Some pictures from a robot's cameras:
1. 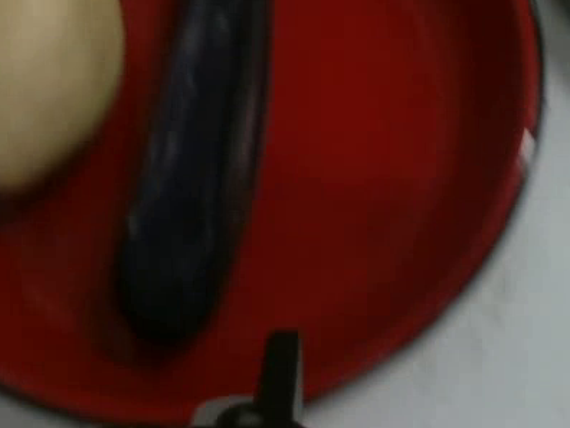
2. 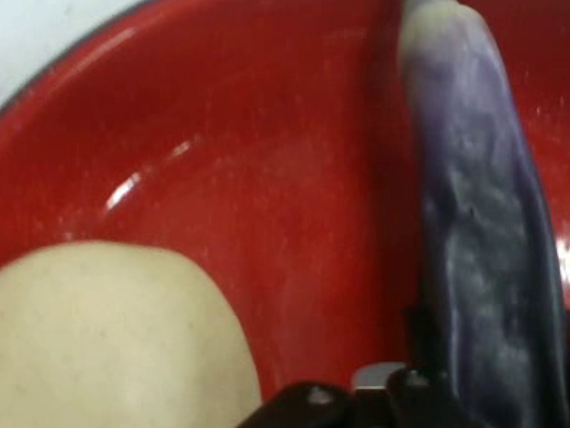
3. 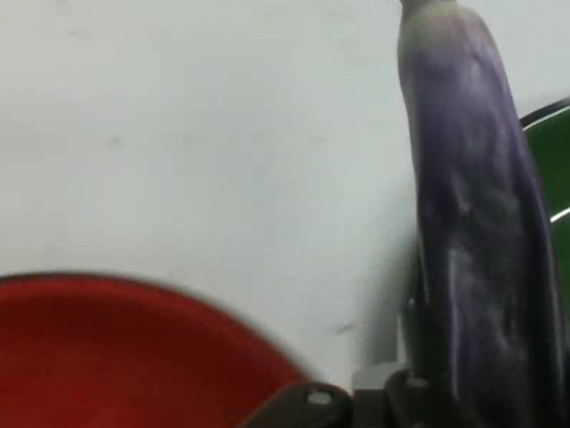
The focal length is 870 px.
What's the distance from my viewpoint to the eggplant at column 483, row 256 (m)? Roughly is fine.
0.16
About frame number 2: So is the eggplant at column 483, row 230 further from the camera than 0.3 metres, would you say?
No
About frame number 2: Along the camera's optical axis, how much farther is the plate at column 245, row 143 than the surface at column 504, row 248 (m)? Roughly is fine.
0.09
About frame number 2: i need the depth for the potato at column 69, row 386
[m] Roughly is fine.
0.19
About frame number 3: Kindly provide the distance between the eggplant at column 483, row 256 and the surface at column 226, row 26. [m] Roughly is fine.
0.27
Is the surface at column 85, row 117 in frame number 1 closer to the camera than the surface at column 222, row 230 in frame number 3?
Yes
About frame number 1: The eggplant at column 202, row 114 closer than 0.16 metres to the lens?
No
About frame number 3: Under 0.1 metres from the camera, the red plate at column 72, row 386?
No
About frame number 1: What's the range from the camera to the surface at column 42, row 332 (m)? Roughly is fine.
0.30
